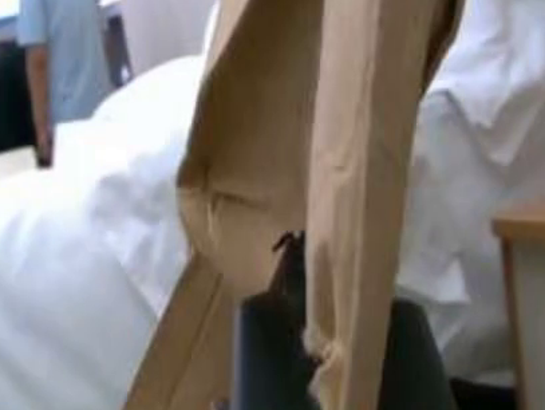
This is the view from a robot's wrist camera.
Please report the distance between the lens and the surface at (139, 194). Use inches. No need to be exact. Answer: 19 in
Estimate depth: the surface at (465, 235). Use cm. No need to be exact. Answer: 63 cm
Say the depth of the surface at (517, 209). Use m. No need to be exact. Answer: 0.57 m
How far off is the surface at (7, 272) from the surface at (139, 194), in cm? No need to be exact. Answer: 11 cm
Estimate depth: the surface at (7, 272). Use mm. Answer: 484 mm
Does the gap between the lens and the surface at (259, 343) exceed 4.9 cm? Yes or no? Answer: yes
